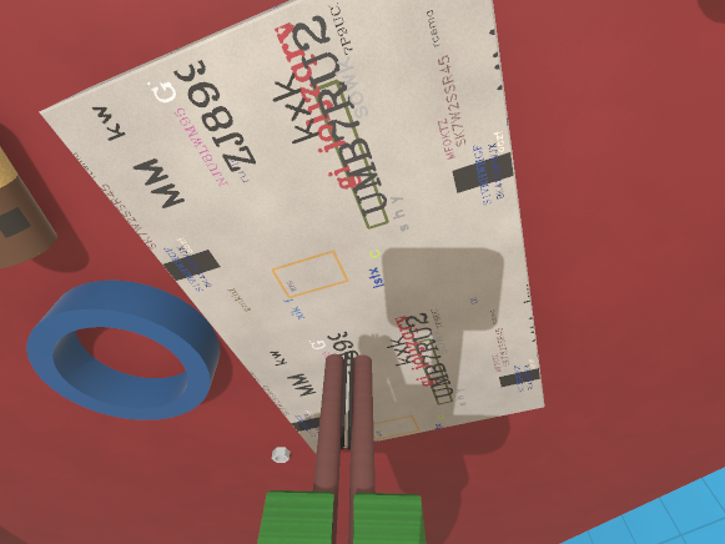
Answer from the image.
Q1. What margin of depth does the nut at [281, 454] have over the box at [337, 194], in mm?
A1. 179 millimeters.

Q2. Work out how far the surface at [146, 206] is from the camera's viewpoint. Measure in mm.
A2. The surface at [146, 206] sits about 162 millimeters away.

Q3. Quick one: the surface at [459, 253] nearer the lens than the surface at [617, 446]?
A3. yes

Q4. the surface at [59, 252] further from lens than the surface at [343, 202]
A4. yes

